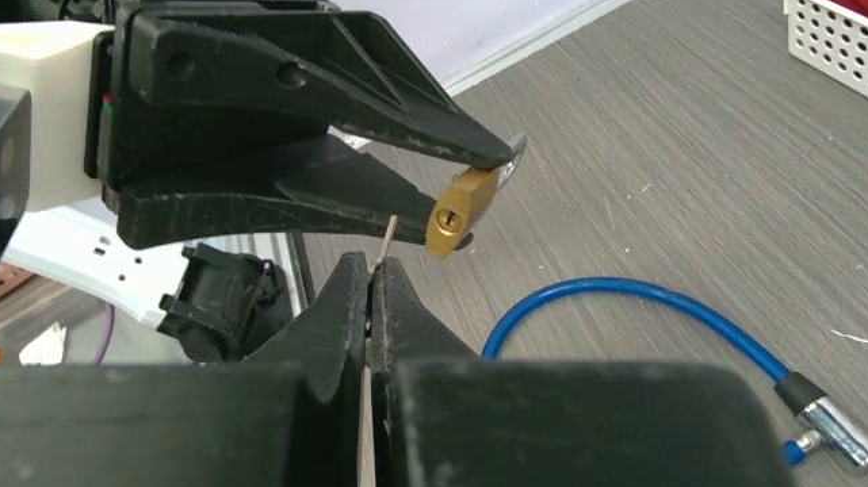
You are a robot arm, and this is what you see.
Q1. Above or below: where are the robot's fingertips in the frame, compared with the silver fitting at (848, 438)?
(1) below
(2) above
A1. 2

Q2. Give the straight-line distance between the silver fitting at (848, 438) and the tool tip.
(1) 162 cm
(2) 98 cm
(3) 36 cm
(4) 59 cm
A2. 3

